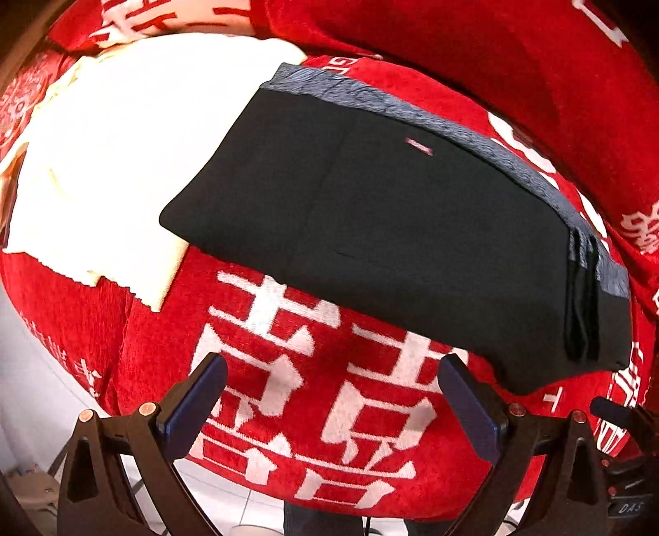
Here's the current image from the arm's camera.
Q: Give the depth of the surface at (405, 373) relative to the camera. (in cm) No need to be exact. Don't use digits.
A: Sixteen centimetres.
Q: Say the depth of the surface at (317, 210). (in cm) No need to be exact. Don't use digits.
A: Fourteen centimetres.
Q: The surface at (405, 373) to the surface at (317, 210), how far, in cm? No need to be exact. Don't use digits.
A: Twelve centimetres.
Q: Estimate the camera's range to the surface at (533, 267). (in cm) No need to be exact. Don't use digits.
A: Sixteen centimetres.
Q: distance from camera to the surface at (412, 405), in cm? No need to be exact. Don't use digits.
A: Fifteen centimetres.
Q: how far is the surface at (309, 169) from the surface at (361, 287) in real life
(in cm) No need to be exact. Don't use digits.
A: Eight centimetres.
